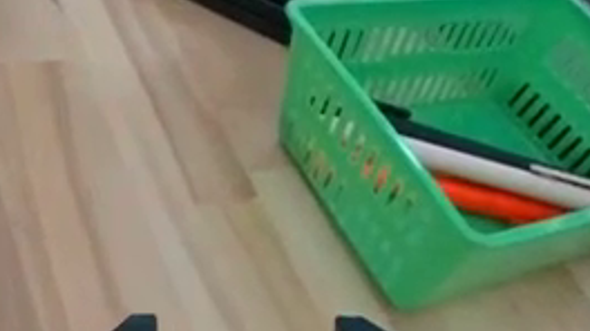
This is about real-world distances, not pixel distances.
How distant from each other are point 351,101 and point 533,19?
139 mm

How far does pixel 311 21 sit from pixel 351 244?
0.269 feet

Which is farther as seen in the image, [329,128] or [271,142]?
[271,142]

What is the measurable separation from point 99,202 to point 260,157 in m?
0.071

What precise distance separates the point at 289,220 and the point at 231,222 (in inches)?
0.91

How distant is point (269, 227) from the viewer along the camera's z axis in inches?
10.36

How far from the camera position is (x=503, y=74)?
358mm

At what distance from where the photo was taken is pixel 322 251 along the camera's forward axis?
0.265 m

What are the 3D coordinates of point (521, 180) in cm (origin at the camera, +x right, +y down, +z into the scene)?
(8.5, 0.6, 29.5)

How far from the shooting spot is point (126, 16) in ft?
1.057

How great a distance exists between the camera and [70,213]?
23.5 centimetres

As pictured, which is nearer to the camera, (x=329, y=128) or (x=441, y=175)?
(x=329, y=128)

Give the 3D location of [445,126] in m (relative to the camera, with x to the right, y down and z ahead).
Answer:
(0.065, -0.017, 0.338)

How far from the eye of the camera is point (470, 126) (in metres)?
0.344

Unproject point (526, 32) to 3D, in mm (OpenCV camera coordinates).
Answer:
(101, -58, 347)

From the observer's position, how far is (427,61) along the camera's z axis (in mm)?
324

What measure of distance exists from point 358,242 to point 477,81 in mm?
127

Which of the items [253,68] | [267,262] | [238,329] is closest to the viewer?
[238,329]

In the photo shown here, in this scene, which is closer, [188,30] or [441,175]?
[441,175]

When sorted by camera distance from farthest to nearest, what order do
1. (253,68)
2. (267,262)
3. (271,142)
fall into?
1. (253,68)
2. (271,142)
3. (267,262)

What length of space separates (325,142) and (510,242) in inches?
3.05

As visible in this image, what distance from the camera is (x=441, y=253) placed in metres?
0.224

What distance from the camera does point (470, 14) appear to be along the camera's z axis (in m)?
0.319
